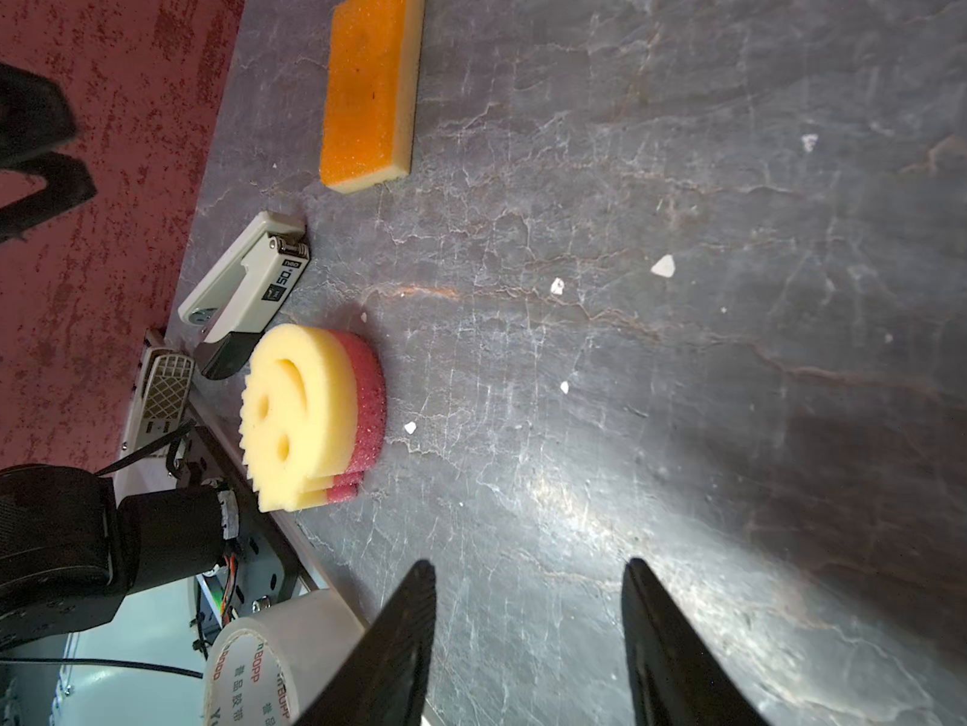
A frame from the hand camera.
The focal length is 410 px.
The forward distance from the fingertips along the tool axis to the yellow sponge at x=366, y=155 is 8.3 inches.
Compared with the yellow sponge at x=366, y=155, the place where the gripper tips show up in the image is lower.
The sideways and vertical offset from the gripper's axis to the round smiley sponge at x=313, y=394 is 4.6 inches left and 1.2 inches down.
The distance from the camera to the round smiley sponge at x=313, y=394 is 8.9 inches.
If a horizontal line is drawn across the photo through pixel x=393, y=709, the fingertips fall above it.
